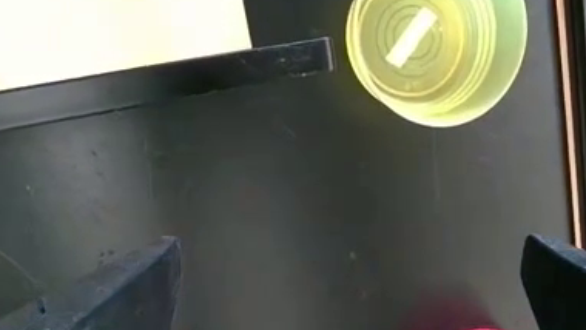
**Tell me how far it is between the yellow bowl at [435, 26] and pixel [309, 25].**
Approximately 8.9cm

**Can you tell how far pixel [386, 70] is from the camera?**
Approximately 34.1cm

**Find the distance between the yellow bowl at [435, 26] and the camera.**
Approximately 34.5cm

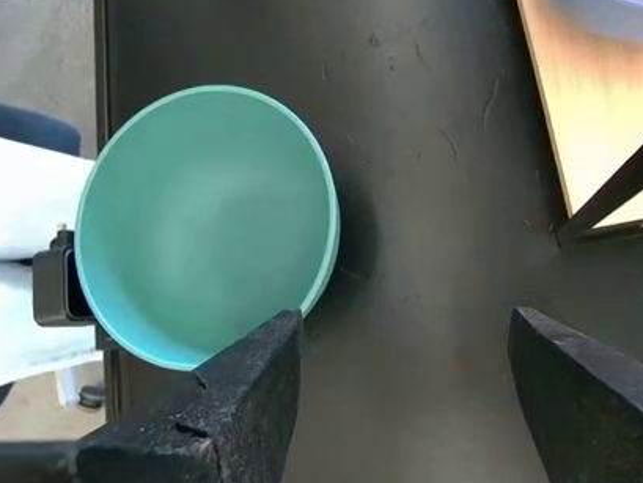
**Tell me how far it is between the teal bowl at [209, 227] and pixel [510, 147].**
Approximately 18.8cm

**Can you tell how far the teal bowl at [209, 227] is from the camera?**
Approximately 32.9cm

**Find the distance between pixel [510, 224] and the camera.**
Approximately 28.4cm

